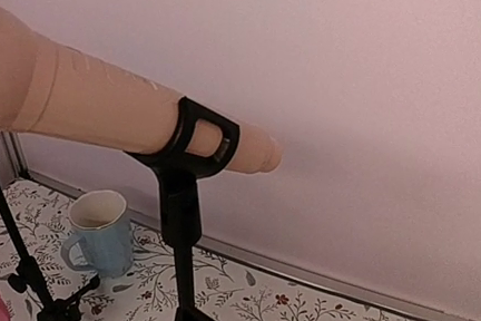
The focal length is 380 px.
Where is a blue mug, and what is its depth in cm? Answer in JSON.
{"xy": [95, 211], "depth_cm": 51.7}
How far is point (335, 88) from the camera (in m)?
0.394
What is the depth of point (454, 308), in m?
0.457
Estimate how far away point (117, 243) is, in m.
0.493
